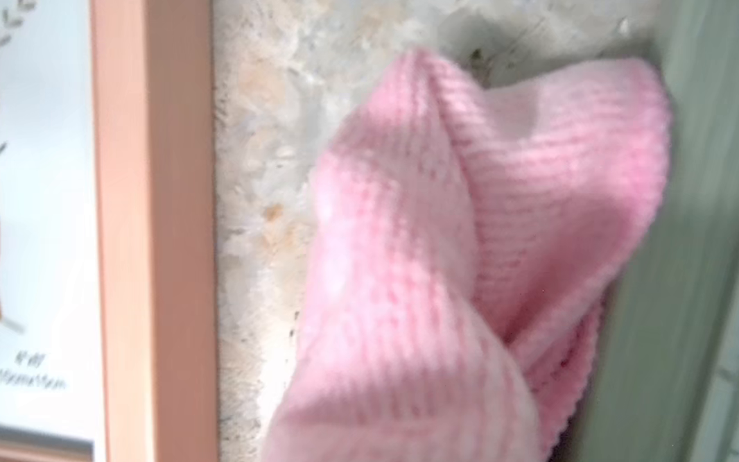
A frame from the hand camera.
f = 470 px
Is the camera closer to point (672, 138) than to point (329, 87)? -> yes
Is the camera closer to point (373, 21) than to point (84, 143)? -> yes
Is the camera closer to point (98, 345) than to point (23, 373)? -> yes
